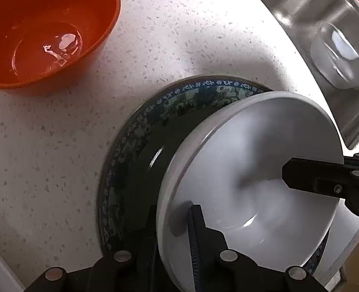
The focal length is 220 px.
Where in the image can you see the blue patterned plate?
[145,125]

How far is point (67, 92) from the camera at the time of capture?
10.3cm

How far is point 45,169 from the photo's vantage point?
0.304 feet

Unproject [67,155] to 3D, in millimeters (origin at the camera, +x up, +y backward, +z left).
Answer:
(-4, -96, 53)

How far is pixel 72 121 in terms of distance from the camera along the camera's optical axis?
0.101 metres

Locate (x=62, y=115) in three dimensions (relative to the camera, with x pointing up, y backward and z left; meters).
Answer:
(0.016, -0.100, 0.058)

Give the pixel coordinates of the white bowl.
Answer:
(254, 173)

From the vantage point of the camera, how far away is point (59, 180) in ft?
0.307

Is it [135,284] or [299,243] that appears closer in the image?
[135,284]

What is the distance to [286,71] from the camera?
0.147 m

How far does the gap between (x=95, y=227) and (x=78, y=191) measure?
0.019 m

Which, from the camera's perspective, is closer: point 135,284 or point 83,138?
point 135,284

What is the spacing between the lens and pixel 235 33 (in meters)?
0.143

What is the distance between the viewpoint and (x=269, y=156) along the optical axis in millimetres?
126

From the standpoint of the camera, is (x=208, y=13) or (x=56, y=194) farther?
(x=208, y=13)

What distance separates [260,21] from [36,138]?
18.0cm

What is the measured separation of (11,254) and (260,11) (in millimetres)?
245

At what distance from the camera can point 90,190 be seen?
3.81 inches

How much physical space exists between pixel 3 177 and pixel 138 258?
0.079 meters
